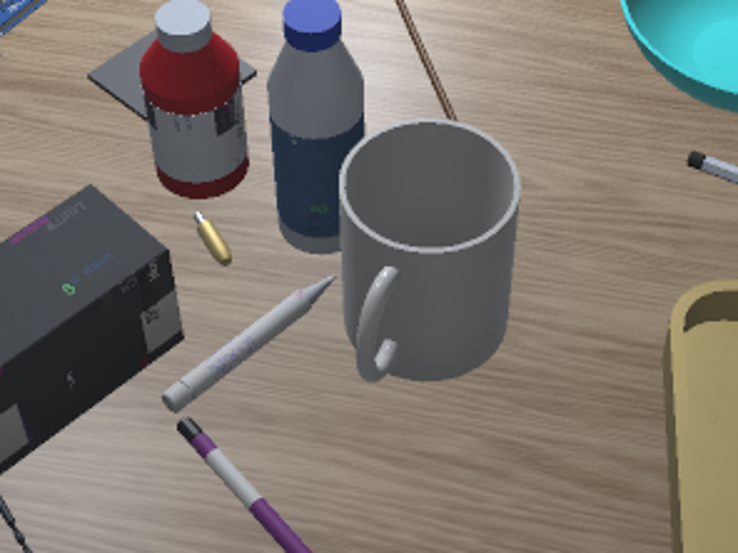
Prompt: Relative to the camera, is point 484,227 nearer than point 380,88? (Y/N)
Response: Y.

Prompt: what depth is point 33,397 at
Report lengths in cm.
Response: About 78.0 centimeters.

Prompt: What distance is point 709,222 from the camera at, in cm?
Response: About 90.2 centimeters.

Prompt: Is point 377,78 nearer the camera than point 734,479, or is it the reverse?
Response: Point 734,479.

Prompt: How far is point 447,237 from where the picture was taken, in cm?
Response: About 87.4 centimeters.

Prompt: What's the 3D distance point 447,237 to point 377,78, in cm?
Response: About 15.5 centimeters.

